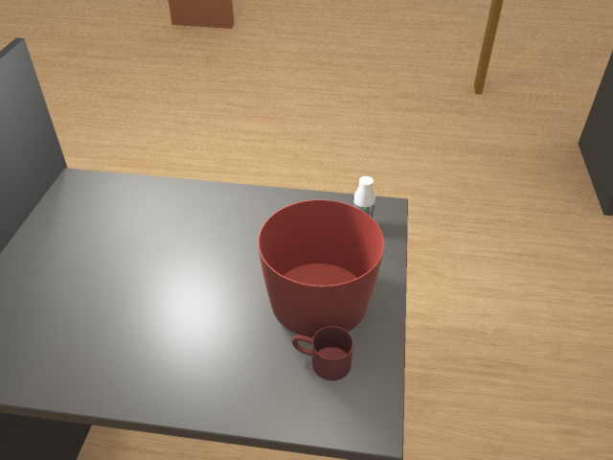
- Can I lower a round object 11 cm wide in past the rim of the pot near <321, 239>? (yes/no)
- yes
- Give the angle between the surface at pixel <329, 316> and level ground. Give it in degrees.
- around 83 degrees
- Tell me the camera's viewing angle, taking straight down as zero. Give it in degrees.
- around 48 degrees
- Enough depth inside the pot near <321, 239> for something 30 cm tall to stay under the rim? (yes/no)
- no
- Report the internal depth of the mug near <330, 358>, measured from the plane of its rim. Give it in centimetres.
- around 6 cm
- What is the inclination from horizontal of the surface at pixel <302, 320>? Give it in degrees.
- around 83 degrees
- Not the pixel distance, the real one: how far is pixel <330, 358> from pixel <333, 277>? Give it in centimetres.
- around 21 cm
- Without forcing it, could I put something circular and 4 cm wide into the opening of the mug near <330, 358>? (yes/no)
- yes
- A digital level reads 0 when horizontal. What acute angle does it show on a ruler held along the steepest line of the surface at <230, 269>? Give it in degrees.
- around 0 degrees
